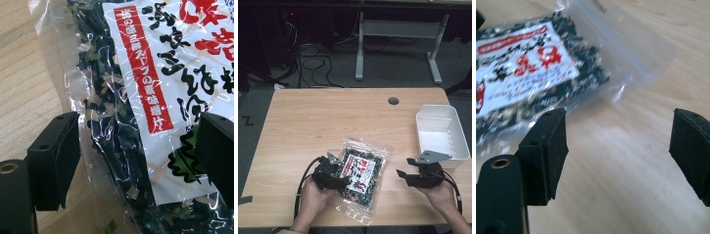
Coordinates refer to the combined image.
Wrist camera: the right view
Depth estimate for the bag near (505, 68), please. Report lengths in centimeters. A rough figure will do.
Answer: 21 cm
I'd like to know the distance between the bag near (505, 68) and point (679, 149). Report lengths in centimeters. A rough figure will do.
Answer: 18 cm
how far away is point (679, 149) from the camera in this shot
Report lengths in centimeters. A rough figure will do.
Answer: 10 cm
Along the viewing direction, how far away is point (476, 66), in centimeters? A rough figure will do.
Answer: 21 cm
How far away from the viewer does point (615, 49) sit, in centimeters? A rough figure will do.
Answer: 24 cm
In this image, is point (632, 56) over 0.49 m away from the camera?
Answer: no
